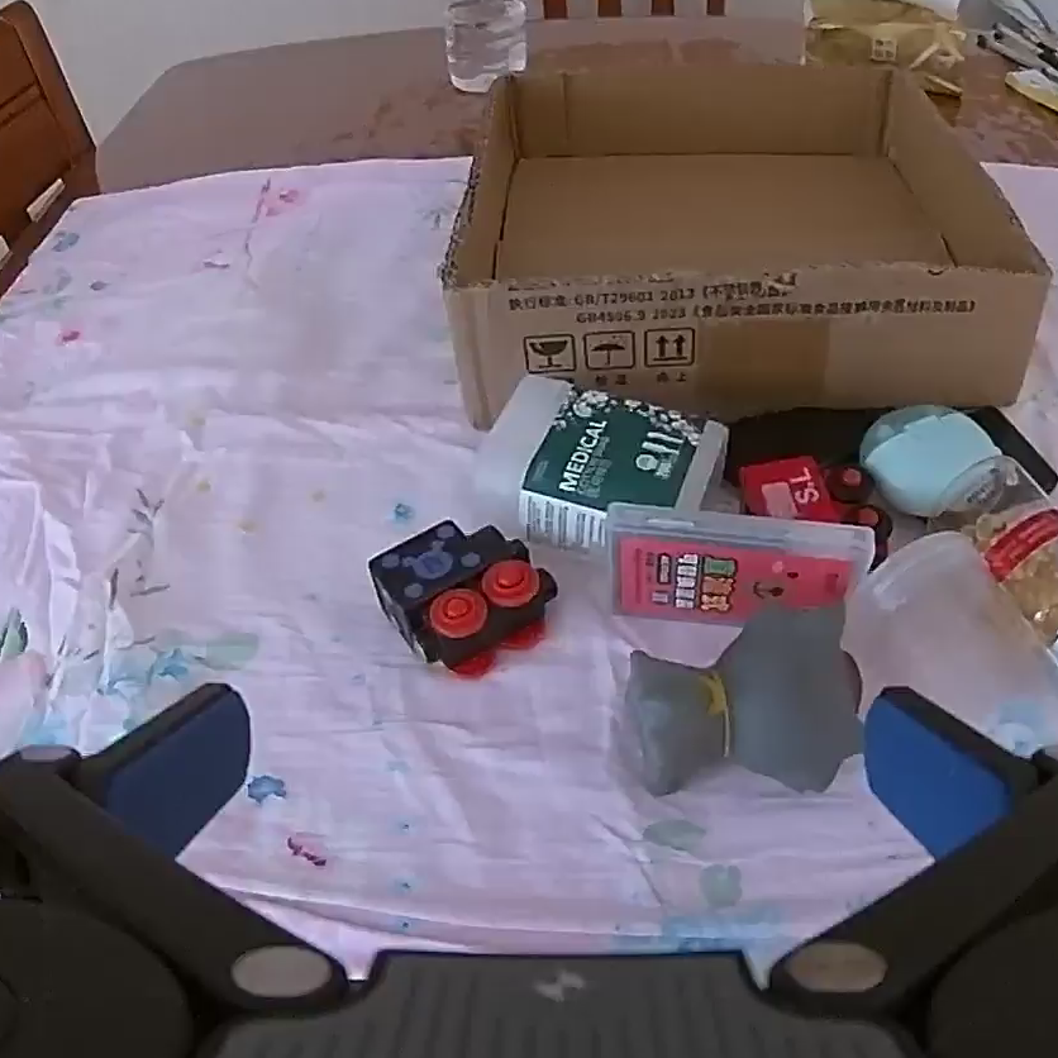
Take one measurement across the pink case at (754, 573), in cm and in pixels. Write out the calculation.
Physical size ≈ 8.2 cm
Endpoints: (611, 562), (856, 582)
Size in the image = √((856 - 611)² + (582 - 562)²) = 246 px
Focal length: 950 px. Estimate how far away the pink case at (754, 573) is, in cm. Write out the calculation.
Depth = focal length · physical size / size in the image = 950 · 8.2 / 246 = 31.7 cm
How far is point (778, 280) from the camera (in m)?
0.350
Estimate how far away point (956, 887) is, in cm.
6.8
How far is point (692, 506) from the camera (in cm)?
32.2
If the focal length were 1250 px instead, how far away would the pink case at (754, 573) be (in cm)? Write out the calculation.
Depth = focal length · physical size / size in the image = 1250 · 8.2 / 246 = 41.7 cm
